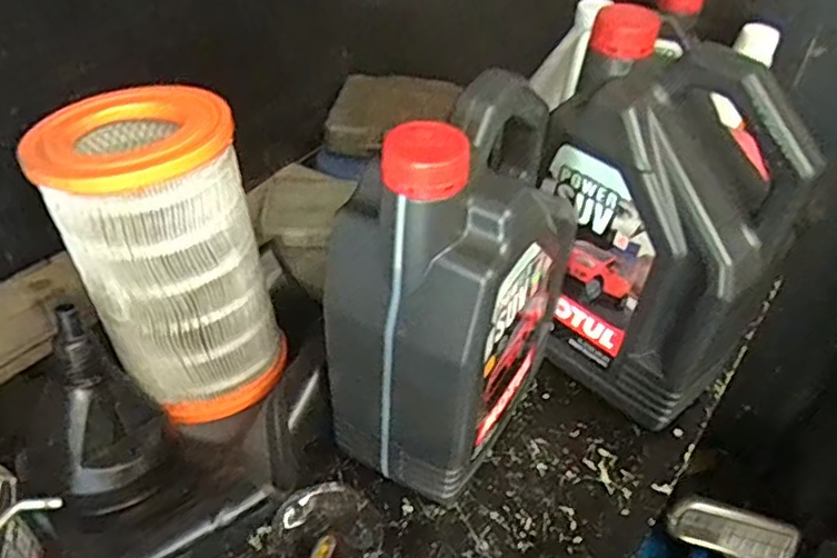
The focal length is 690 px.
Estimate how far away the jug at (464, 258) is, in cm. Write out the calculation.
Opposite edges: (496, 68), (388, 478)
Physical size ≈ 35.6 cm
Apparent size = √((496 − 388)² + (478 − 68)²) = 424 px
Depth = focal length × physical size ÷ apparent size = 690 × 35.6 ÷ 424 = 57.9 cm
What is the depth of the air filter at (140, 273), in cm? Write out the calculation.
Opposite edges: (98, 94), (258, 402)
Physical size ≈ 31.0 cm
Apparent size = √((258 − 98)² + (402 − 94)²) = 347 px
Depth = focal length × physical size ÷ apparent size = 690 × 31.0 ÷ 347 = 61.6 cm
